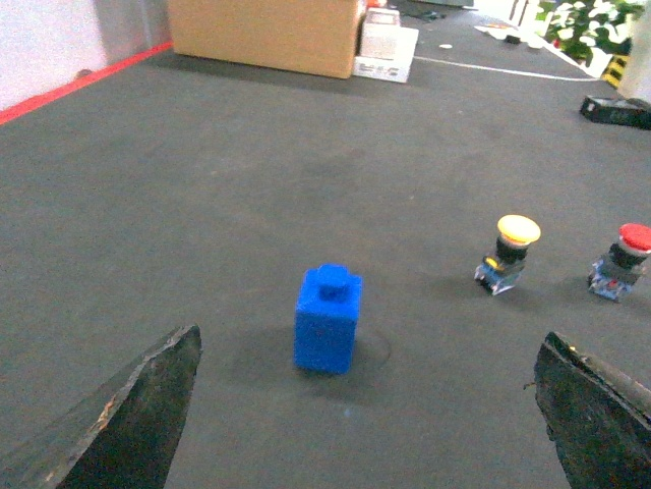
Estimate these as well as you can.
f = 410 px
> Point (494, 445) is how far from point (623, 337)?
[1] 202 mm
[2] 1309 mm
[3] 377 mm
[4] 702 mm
[1]
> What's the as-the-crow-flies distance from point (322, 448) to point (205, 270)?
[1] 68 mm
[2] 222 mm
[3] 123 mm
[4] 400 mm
[2]
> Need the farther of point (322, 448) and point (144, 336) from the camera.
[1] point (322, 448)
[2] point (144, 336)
[2]
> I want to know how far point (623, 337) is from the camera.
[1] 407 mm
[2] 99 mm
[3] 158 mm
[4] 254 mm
[1]
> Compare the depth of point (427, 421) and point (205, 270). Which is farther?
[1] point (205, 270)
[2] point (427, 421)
[1]
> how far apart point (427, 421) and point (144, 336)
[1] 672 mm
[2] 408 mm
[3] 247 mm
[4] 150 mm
[3]
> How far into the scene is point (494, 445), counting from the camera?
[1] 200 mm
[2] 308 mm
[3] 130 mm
[2]
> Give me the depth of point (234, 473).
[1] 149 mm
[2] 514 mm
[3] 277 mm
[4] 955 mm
[3]
